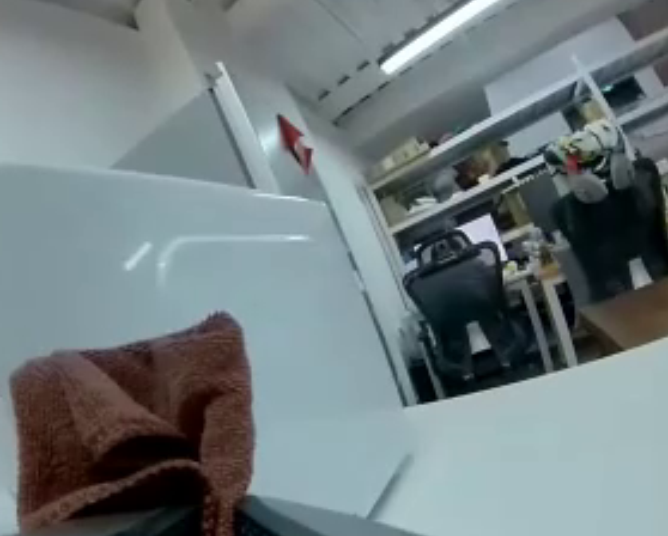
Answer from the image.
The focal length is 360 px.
In the comparison between the point at (276, 99) and the microwave at (164, 314), the closer to the camera is the microwave at (164, 314).
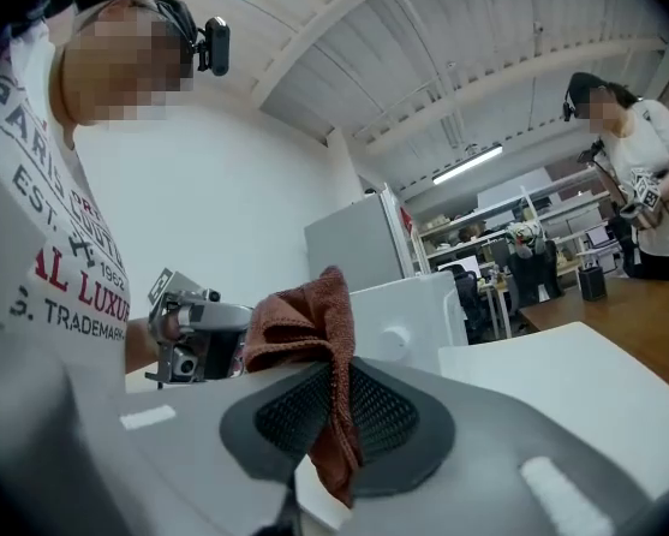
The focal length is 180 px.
In the comparison between the point at (372, 204) and the point at (240, 159), the closer to the camera is the point at (372, 204).
